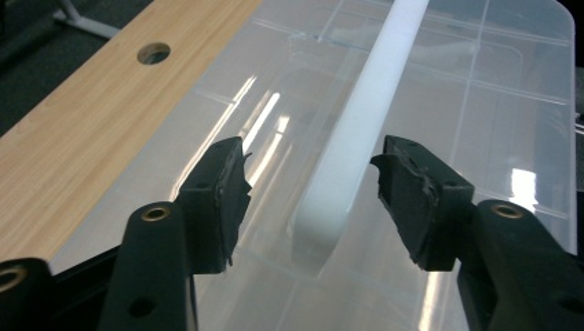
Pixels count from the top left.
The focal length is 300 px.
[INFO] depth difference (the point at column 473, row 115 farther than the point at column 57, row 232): 4.7 centimeters
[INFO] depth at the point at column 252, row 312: 26.4 centimeters
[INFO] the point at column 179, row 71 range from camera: 42.2 centimeters
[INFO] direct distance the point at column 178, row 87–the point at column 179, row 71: 3.2 centimeters
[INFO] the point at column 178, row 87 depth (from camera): 40.6 centimeters
